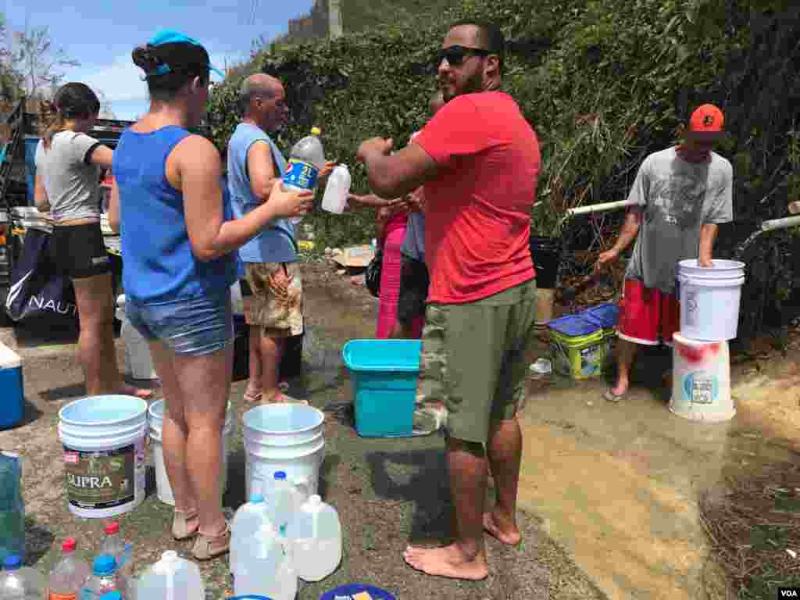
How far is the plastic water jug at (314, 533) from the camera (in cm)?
278.7
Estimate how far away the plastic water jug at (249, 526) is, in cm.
265.0
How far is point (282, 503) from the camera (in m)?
2.893
